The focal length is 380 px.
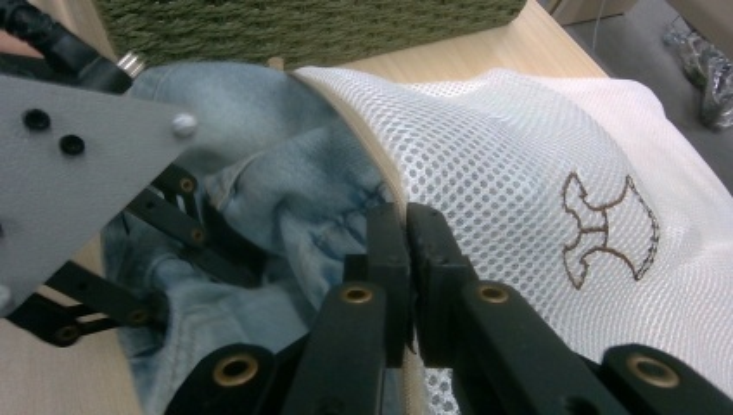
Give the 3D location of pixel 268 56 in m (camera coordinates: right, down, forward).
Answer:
(-0.068, -0.106, 0.262)

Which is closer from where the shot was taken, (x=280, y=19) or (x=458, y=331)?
(x=458, y=331)

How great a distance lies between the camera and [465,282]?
0.076 m

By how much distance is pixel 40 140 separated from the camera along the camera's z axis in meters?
0.082

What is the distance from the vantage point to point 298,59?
0.277m

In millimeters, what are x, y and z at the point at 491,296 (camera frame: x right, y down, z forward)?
(24, 17, 71)

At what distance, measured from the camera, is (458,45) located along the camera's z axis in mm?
339

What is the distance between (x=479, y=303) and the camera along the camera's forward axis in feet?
0.220

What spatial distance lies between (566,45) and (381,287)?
40.0 centimetres

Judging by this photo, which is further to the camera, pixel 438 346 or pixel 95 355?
pixel 95 355

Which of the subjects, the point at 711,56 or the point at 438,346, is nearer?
the point at 438,346

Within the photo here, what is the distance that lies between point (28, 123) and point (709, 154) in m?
1.273

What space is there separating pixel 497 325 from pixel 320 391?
1.19 inches

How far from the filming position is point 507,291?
0.071 metres

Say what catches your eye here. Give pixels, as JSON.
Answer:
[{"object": "mesh bag", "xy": [538, 156]}, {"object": "denim", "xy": [261, 182]}]

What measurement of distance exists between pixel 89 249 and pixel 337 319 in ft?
0.679

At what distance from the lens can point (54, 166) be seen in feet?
0.280

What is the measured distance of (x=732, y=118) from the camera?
0.977 meters
